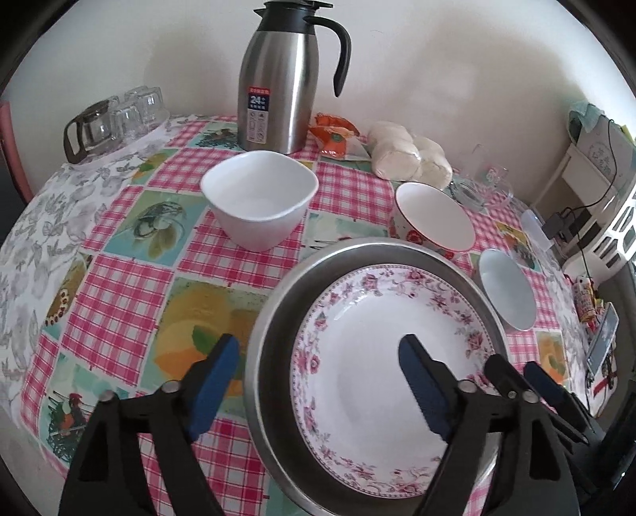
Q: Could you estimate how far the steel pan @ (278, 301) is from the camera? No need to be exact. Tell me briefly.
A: Somewhere near 153 mm.
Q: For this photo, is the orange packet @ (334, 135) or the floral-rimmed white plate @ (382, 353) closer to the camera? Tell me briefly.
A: the floral-rimmed white plate
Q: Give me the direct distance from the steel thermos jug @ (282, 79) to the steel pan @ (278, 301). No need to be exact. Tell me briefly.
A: ~319 mm
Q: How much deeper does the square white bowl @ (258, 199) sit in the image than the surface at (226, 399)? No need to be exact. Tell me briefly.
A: by 126 mm
